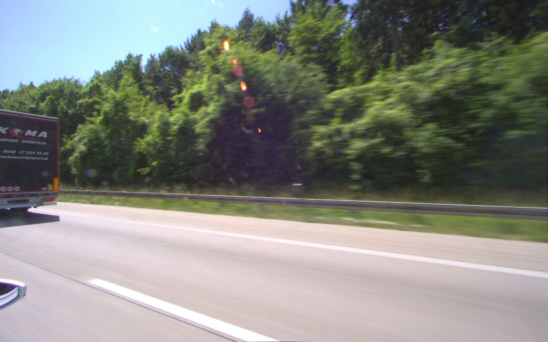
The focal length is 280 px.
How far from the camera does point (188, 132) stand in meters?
19.0

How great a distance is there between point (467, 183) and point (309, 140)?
730 centimetres

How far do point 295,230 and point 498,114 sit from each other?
341 inches

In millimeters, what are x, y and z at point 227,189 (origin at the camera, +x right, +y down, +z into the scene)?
(-2954, 797, 17457)

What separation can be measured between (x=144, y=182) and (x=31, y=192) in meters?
12.1

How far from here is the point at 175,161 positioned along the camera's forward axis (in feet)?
60.2

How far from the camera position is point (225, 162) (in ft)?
57.2

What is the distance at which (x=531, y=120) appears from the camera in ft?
33.7

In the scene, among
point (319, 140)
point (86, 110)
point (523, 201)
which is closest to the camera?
point (523, 201)

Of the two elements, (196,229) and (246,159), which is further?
(246,159)

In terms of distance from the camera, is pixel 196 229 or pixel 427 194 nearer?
pixel 196 229

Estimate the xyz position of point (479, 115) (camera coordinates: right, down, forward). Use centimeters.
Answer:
(801, -227, 1095)

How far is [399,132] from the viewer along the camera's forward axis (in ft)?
41.5

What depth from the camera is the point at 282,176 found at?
15.8 m

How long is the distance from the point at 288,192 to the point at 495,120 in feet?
29.9

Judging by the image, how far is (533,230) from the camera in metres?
7.41

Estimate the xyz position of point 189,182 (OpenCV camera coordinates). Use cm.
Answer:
(-554, 39, 1820)

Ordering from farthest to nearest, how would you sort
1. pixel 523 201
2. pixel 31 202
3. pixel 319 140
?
pixel 319 140 > pixel 31 202 > pixel 523 201

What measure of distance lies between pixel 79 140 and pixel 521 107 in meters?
31.2

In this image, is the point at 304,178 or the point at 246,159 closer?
the point at 304,178

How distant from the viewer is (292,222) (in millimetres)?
10007

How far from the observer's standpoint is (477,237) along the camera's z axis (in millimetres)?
7353

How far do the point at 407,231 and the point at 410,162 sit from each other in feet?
16.6
